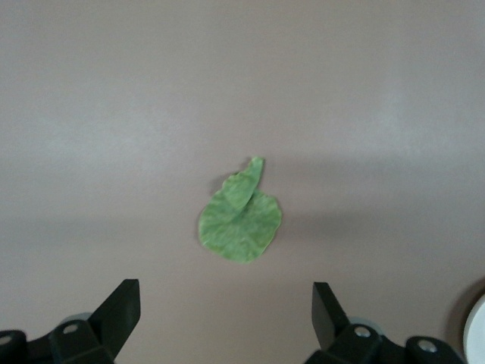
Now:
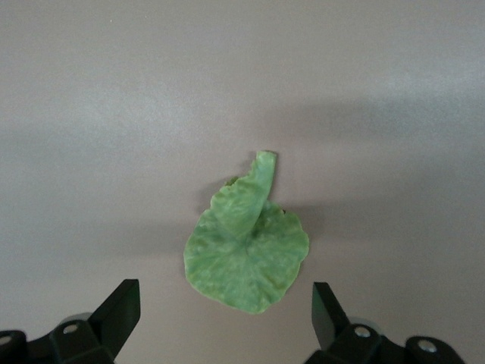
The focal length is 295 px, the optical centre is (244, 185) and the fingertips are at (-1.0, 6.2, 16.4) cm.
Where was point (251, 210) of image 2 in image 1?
[246, 192]
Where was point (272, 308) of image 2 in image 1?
[255, 262]
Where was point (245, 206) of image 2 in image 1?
[243, 189]
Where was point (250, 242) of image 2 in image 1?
[243, 216]
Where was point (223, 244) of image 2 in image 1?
[225, 215]
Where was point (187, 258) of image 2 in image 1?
[201, 224]
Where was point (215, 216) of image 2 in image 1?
[224, 195]
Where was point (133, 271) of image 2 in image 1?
[157, 237]
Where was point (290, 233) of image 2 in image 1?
[269, 210]
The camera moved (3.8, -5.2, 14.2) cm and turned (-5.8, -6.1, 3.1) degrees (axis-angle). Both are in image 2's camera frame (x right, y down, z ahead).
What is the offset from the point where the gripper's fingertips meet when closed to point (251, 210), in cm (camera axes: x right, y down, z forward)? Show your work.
In image 1: (246, 192)
Lens distortion: small
Corrected for the turn = (246, 192) rotated by (5.8, 6.1, -3.1) degrees = (277, 161)
Parallax in y = 161 - 210 = -49 px
Pixels from centre = 161 - 185 = -24 px
Depth = (focal length · move down - pixels from centre · move ahead) / parallax = (295 · (-5.2) - (-24) · 14.2) / (-49) = (-1534 - (-340.8)) / (-49) = -1193.2 / (-49) = 24.4 cm
Right of the camera = (x - centre x) · depth / focal length = (251 - 244) · 24.4 / 295 = 0.6 cm
Down from the camera = (y - centre y) · depth / focal length = (210 - 185) · 24.4 / 295 = 2.1 cm
From the fingertips = (right, down, depth) - fingertips = (0.6, 2.1, 24.4) - (-1.0, 6.2, 16.4) = (1.6, -4.1, 8.0) cm
Between the fingers? no
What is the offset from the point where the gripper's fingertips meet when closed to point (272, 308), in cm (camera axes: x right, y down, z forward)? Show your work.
In image 1: (255, 262)
Lens distortion: small
Corrected for the turn = (255, 262) rotated by (5.8, 6.1, -3.1) degrees = (289, 230)
Parallax in y = 230 - 308 = -78 px
Pixels from centre = 230 - 185 = 45 px
Depth = (focal length · move down - pixels from centre · move ahead) / parallax = (295 · (-5.2) - 45 · 14.2) / (-78) = (-1534 - 639) / (-78) = -2173 / (-78) = 27.9 cm
Right of the camera = (x - centre x) · depth / focal length = (272 - 244) · 27.9 / 295 = 2.6 cm
Down from the camera = (y - centre y) · depth / focal length = (308 - 185) · 27.9 / 295 = 11.6 cm
From the fingertips = (right, down, depth) - fingertips = (2.6, 11.6, 27.9) - (-1.0, 6.2, 16.4) = (3.6, 5.4, 11.5) cm
Between the fingers? no
